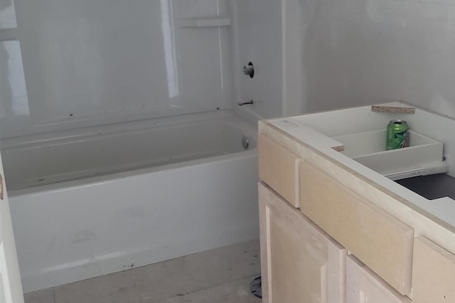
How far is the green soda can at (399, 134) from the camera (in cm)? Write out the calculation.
Edge pixels: (397, 119), (397, 149)
Real size ~ 8.9 cm
Size in pixels = 149 - 119 = 30 px
Focal length ~ 560 px
Distance from the camera = focal length * real size / size in pixels = 560 * 8.9 / 30 = 166.1 cm
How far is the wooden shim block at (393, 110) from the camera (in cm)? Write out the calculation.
Edge pixels: (371, 109), (415, 111)
Real size ~ 14.2 cm
Size in pixels = sqrt((415 - 371)**2 + (111 - 109)**2) = 44 px
Distance from the camera = focal length * real size / size in pixels = 560 * 14.2 / 44 = 180.7 cm
